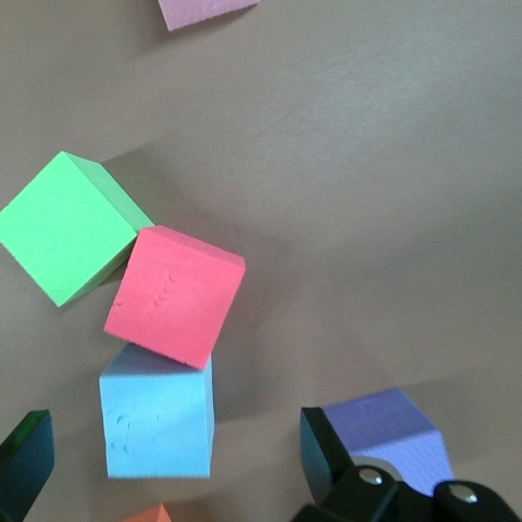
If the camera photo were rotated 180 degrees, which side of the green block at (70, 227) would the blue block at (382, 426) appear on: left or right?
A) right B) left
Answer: B)
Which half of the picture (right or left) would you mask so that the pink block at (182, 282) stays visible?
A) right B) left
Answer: A)
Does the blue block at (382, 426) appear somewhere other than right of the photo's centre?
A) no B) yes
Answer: A)
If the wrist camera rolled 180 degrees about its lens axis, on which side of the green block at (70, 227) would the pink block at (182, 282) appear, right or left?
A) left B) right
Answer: A)
